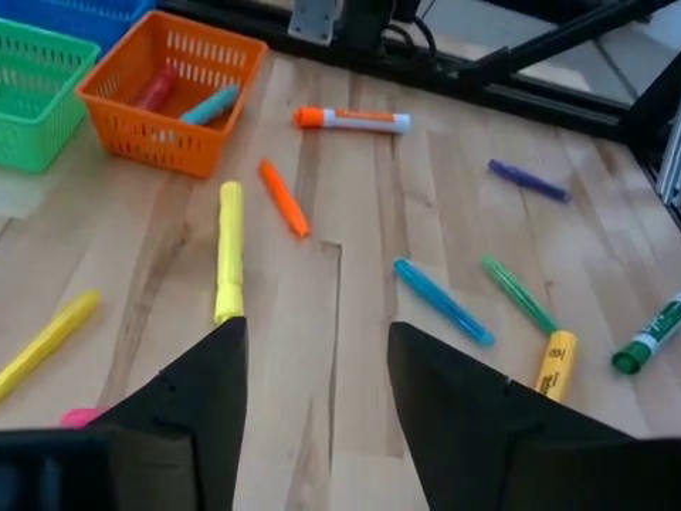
In an upside-down mirrored copy of this picture, flipped only top to bottom, which half holds the turquoise marker at 207,111: right or left? Format: JSON Answer: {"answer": "left"}
For a loop over y counting down from height-1 in top-left-origin pixel coordinates, which is reached first, the turquoise marker at 207,111 or the yellow marker at 46,342? Format: JSON Answer: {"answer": "the yellow marker"}
Does the orange bin at 213,56 come before or after the image centre in a right-to-left scan? Format: JSON Answer: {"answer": "after"}
Mirror the photo across its vertical centre line. From the turquoise marker at 207,111, which way is the yellow marker at 46,342 now, left or right? Format: JSON Answer: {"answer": "right"}
Would the turquoise marker at 207,111 need a longer hook than the yellow marker at 46,342 to pull it in to the camera? Format: JSON Answer: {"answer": "yes"}
